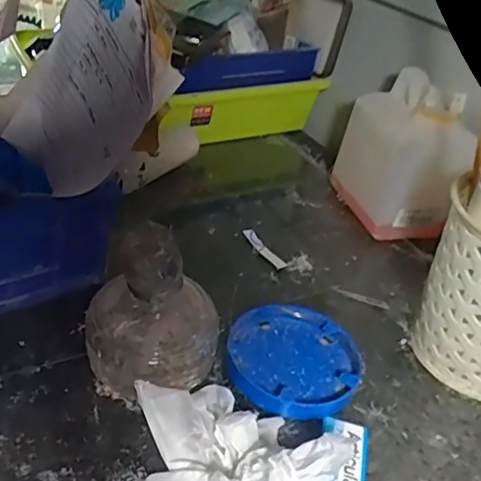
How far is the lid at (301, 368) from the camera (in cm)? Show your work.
Edge pixels: (223, 361), (362, 361)
True size ≈ 8.6 cm
Size in pixels = 362 − 223 = 139 px
Focal length ≈ 560 px
Distance = focal length × true size / size in pixels = 560 × 8.6 / 139 = 34.6 cm
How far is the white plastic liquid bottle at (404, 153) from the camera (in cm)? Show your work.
Edge pixels: (405, 67), (405, 238)
True size ≈ 14.1 cm
Size in pixels = 238 − 67 = 171 px
Distance = focal length × true size / size in pixels = 560 × 14.1 / 171 = 46.2 cm
